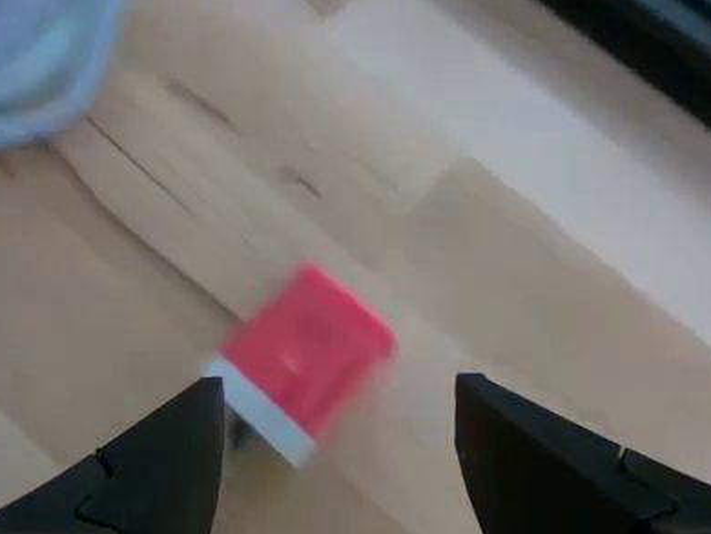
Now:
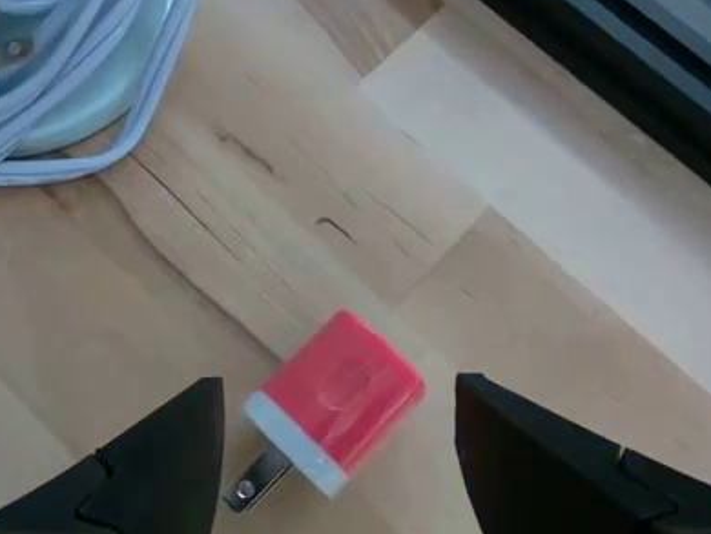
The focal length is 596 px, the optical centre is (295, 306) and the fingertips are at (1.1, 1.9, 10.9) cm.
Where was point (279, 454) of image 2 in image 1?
[243, 424]
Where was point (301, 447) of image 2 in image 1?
[266, 416]
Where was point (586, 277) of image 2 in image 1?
[574, 226]
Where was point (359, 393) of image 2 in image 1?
[328, 357]
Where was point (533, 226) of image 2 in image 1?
[513, 174]
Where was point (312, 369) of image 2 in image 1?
[277, 330]
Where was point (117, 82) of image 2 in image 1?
[56, 31]
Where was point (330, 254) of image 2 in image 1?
[293, 207]
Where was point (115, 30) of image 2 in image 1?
out of view
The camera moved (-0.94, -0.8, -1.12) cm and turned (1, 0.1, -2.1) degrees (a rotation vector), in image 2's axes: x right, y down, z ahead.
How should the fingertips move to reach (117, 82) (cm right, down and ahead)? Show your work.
In image 1: (56, 31)
Lens distortion: small
Corrected for the turn = (56, 31) rotated by (-1, -0.1, 2.1) degrees = (67, 35)
Shift in x = 67 − 117 = -50 px
Pixels from centre = 67 − 295 = -228 px
Depth = (focal length × move right − pixels from centre × move ahead) ÷ shift = (596 × (-0.94) − (-228) × (-1.12)) ÷ (-50) = (-560.24 − 255.36) ÷ (-50) = -815.6 ÷ (-50) = 16.3 cm
Right of the camera = (x − centre x) × depth ÷ focal length = (117 − 295) × 16.3 ÷ 596 = -4.9 cm
Down from the camera = (y − centre y) × depth ÷ focal length = (82 − 306) × 16.3 ÷ 596 = -6.1 cm
From the fingertips = (right, down, depth) − fingertips = (-4.9, -6.1, 16.3) − (1.1, 1.9, 10.9) = (-6.0, -8.0, 5.4) cm
Would the fingertips close on that exact spot? no
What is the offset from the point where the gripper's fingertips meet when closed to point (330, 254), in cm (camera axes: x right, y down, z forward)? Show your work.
In image 1: (293, 207)
Lens distortion: small
Corrected for the turn = (293, 207) rotated by (-1, -0.1, 2.1) degrees = (295, 218)
Shift in y = 218 − 254 = -36 px
Pixels from centre = 218 − 306 = -88 px
Depth = (focal length × move down − pixels from centre × move ahead) ÷ shift = (596 × (-0.8) − (-88) × (-1.12)) ÷ (-36) = (-476.8 − 98.56) ÷ (-36) = -575.36 ÷ (-36) = 16.0 cm
Right of the camera = (x − centre x) × depth ÷ focal length = (330 − 295) × 16.0 ÷ 596 = 0.9 cm
Down from the camera = (y − centre y) × depth ÷ focal length = (254 − 306) × 16.0 ÷ 596 = -1.4 cm
From the fingertips = (right, down, depth) − fingertips = (0.9, -1.4, 16.0) − (1.1, 1.9, 10.9) = (-0.2, -3.3, 5.1) cm
Would the fingertips close on that exact spot? no
